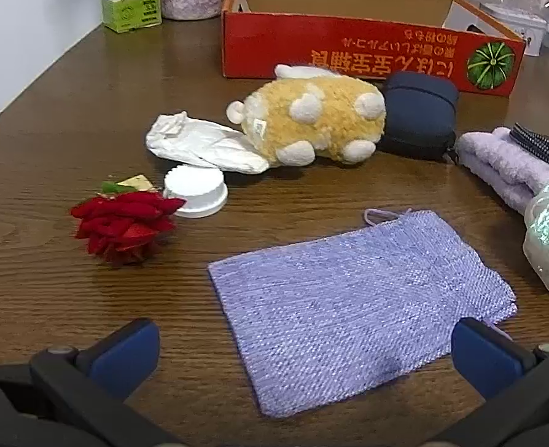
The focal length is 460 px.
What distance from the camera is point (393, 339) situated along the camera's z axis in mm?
207

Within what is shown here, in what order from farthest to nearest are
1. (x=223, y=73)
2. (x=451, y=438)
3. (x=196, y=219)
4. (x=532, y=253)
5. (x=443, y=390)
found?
(x=223, y=73)
(x=196, y=219)
(x=532, y=253)
(x=443, y=390)
(x=451, y=438)

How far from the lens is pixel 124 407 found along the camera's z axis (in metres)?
0.07

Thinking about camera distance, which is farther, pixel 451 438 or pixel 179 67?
pixel 179 67

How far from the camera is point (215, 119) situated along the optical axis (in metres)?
0.38

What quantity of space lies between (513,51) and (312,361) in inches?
16.28

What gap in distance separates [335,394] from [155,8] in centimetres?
60.5

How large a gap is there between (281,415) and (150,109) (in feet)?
1.02

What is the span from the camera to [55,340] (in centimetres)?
20.4

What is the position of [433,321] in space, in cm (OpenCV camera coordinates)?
(7.8, 4.9, 21.3)

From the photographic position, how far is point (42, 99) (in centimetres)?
42.2

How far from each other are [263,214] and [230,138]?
0.07m

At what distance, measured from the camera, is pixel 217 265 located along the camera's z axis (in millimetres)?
242

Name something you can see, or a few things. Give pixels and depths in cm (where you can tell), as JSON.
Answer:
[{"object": "fluffy lilac cloth", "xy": [498, 168], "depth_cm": 28.6}, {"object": "red fabric rose", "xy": [123, 222], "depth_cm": 21.7}, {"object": "flat lilac woven drawstring pouch", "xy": [357, 302], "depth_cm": 22.5}, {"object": "dark navy zip case", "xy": [419, 121], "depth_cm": 33.4}, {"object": "white ridged plastic cap", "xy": [194, 192]}, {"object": "crumpled white cloth", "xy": [198, 145], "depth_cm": 30.2}]

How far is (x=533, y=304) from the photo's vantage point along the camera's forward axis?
0.746 ft

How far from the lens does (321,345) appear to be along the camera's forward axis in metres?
0.21

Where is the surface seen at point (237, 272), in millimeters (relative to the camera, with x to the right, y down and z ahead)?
(-19, 25, 237)

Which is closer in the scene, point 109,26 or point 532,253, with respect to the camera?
point 532,253
